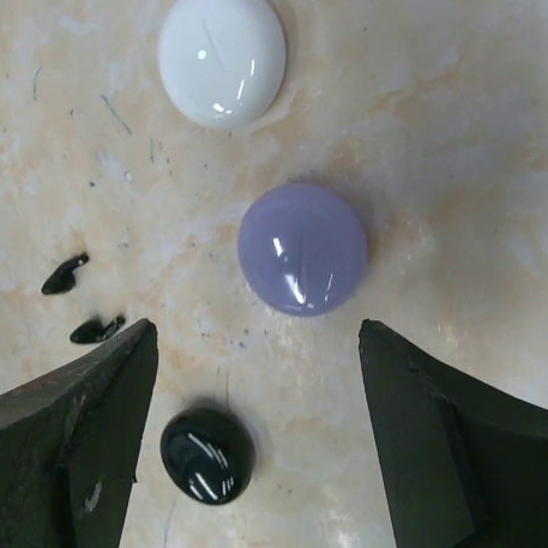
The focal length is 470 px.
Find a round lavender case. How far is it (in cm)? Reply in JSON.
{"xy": [302, 248], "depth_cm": 16.4}
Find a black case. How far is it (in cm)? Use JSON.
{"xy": [206, 455], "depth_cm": 21.6}
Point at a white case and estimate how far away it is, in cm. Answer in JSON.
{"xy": [222, 53], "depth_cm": 15.9}
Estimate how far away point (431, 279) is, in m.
0.164
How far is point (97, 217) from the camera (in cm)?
23.7
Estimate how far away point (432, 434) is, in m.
0.086
